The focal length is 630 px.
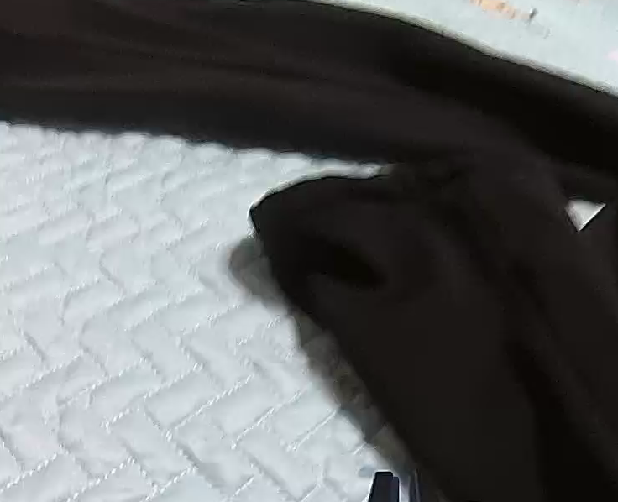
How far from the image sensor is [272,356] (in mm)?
243

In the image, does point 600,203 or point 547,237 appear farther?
point 600,203

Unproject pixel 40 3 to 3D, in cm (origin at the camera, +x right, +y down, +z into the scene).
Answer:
(-18.1, -16.6, 36.3)

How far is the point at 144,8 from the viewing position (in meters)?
0.43

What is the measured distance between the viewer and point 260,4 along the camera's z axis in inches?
18.01

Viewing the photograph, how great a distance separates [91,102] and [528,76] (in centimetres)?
30.8

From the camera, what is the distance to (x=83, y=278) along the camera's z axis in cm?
24.9

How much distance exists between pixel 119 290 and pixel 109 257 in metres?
0.02

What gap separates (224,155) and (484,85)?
0.712 ft

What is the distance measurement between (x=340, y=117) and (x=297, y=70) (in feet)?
0.21

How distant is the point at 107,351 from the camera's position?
0.23m

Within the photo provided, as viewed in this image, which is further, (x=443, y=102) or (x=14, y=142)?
(x=443, y=102)

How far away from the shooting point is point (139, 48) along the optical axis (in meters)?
0.38

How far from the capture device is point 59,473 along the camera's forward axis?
0.600 feet

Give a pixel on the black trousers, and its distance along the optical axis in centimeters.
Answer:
[583, 301], 23.2 centimeters

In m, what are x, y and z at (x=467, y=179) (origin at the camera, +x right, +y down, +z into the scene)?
(0.072, -0.034, 0.279)

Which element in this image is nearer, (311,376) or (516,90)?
(311,376)

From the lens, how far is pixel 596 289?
236 mm
